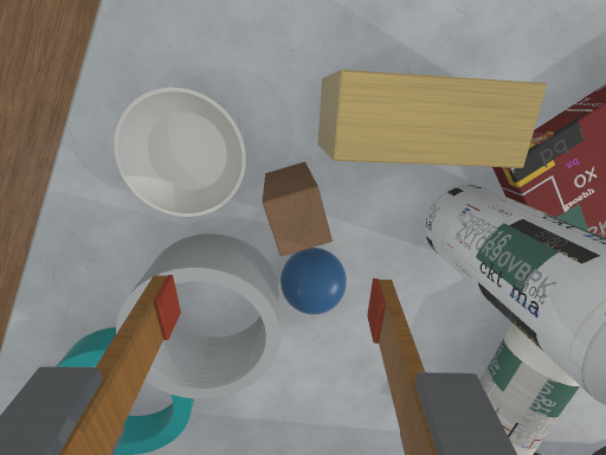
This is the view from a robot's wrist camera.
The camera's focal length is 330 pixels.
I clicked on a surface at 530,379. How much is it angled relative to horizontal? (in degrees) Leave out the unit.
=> 50
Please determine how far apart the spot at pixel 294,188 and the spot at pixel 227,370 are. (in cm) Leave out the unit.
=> 13.6
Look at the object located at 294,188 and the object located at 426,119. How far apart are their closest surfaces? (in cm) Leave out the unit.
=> 1.3
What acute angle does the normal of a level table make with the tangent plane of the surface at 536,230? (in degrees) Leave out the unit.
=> 0
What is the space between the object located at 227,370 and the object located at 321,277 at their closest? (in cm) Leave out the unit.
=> 0.4
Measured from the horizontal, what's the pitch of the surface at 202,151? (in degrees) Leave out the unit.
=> 0
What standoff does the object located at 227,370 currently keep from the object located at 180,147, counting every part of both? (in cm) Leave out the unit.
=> 1.8
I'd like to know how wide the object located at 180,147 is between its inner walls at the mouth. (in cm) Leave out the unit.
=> 6.7
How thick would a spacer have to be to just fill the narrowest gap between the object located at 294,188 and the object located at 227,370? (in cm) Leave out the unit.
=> 2.9
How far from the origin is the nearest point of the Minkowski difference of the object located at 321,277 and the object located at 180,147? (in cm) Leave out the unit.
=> 5.3
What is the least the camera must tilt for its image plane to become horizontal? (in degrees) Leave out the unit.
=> 21
